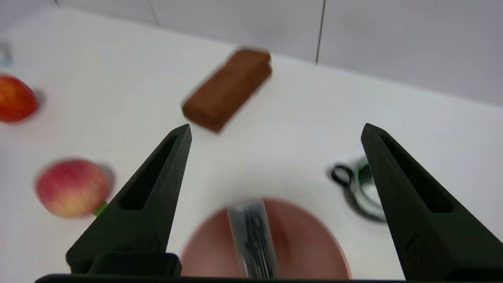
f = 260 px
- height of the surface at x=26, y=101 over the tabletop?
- Its height is 35 mm.
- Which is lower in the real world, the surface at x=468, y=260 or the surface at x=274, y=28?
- The surface at x=274, y=28 is lower.
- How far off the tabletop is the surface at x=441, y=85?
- Its height is 20 mm.
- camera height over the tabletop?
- The camera is at 319 mm.
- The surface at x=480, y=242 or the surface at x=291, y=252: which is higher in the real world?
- The surface at x=480, y=242 is higher.
